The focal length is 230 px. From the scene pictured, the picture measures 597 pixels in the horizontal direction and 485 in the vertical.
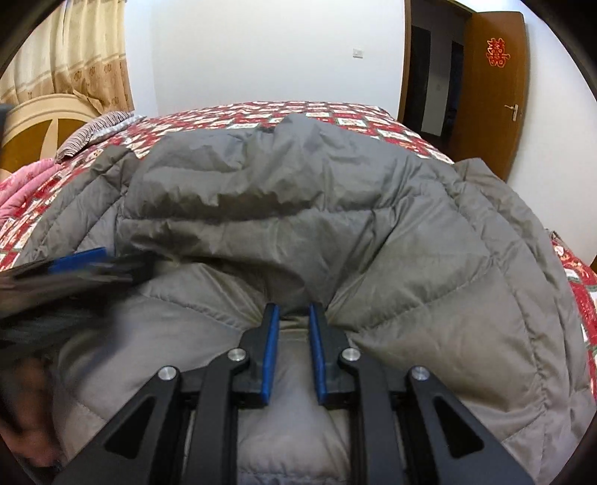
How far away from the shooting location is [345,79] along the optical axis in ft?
5.172

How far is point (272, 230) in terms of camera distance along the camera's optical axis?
0.110 meters

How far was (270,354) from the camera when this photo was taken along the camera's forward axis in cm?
7.4

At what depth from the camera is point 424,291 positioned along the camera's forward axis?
0.282 feet

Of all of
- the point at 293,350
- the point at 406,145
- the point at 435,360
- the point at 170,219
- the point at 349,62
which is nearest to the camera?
the point at 435,360

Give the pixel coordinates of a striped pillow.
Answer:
(96,127)

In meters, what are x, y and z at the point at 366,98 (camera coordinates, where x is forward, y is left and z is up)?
(1.681, -0.686, 1.443)

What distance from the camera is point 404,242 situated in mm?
100

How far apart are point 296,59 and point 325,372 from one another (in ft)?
7.437

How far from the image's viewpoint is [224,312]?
0.107 m

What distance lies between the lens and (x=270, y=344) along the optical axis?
0.079m

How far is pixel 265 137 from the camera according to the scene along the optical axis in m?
0.126

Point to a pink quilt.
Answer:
[22, 187]

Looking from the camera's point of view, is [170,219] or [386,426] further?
[170,219]

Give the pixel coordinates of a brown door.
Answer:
[493,86]

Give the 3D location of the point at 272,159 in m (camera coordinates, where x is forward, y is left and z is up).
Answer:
(0.113, 0.010, 0.050)

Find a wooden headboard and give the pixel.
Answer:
(41,119)

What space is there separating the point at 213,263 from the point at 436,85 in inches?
173.33

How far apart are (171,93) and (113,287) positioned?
8.574 ft

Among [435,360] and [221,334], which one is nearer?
[435,360]

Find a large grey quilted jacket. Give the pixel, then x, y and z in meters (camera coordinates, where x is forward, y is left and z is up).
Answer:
(336, 231), at (0.103, -0.020, 0.010)

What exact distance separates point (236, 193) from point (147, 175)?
85 millimetres
